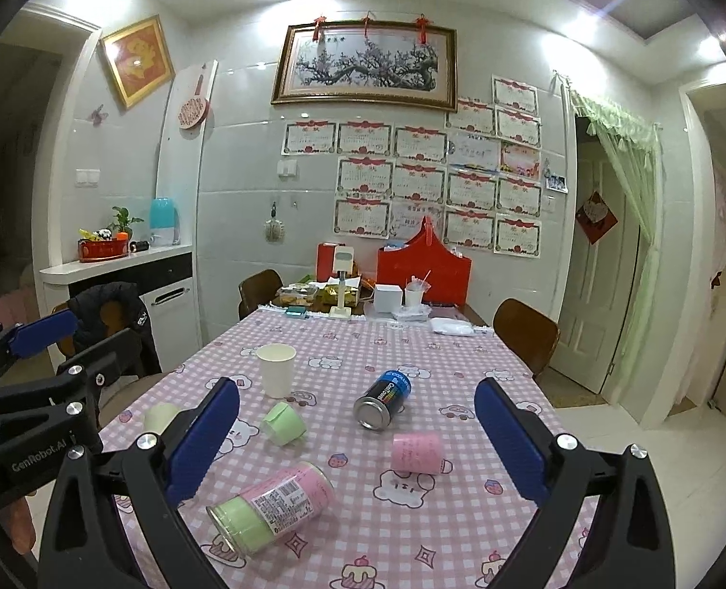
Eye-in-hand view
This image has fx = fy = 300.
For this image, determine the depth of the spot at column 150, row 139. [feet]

4.2 ft.

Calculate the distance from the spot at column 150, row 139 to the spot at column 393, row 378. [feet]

6.2 ft.

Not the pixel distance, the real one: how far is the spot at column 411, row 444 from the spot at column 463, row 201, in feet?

4.2 ft.

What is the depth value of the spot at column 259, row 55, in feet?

4.0 ft.

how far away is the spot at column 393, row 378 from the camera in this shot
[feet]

1.7 ft.

